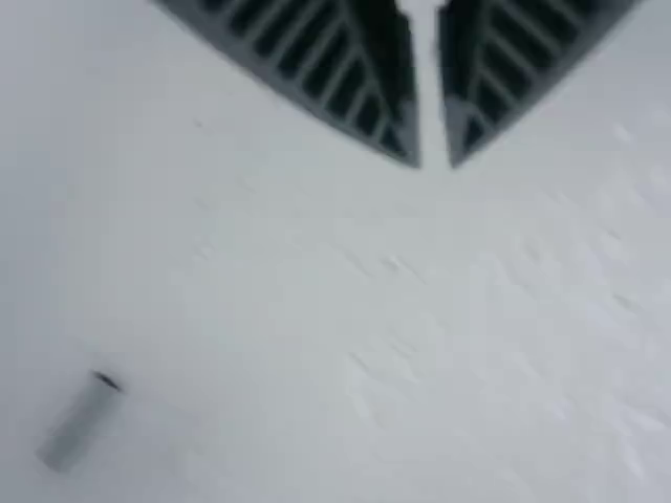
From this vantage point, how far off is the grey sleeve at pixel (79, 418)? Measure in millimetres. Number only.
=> 241
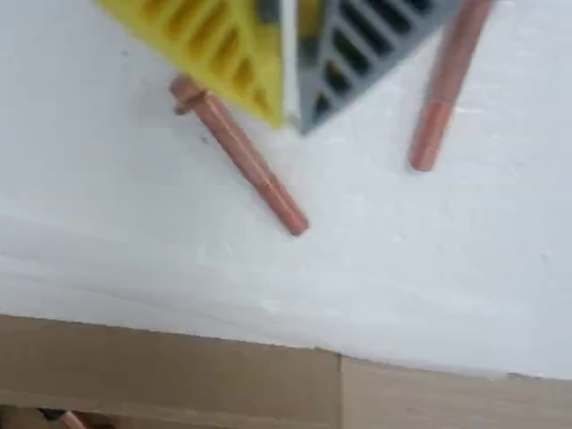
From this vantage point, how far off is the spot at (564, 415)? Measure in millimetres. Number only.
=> 220
